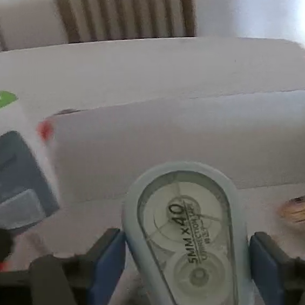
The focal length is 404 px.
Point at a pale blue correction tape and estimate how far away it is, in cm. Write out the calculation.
Location: (186, 252)
Edges: (140, 271), (247, 238)
Apparent size = √((247 − 140)² + (271 − 238)²) = 112 px
Actual size ≈ 3.5 cm
Distance = focal length × actual size / apparent size = 404 × 3.5 / 112 = 12.6 cm
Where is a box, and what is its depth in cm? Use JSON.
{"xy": [198, 137], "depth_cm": 33.0}
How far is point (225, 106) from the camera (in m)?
0.313
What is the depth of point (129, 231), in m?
0.123
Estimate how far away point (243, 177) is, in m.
0.360
